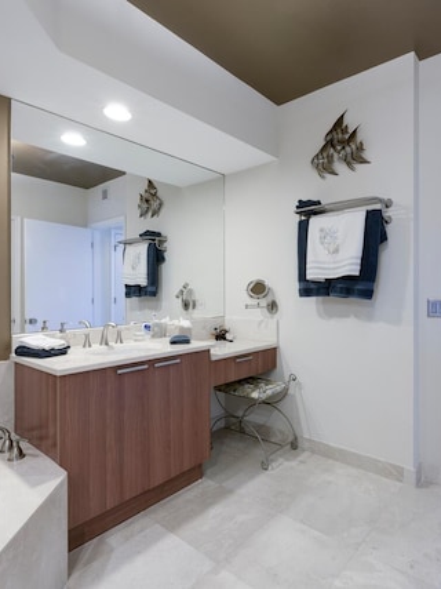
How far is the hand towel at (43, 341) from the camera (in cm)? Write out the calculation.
Edges: (18, 339), (68, 344)
Actual size ≈ 27.0 cm
Size in the image = √((68 − 18)² + (344 − 339)²) = 50 px
Focal length ≈ 360 px
Depth = focal length × actual size ÷ size in the image = 360 × 27.0 ÷ 50 = 194.4 cm
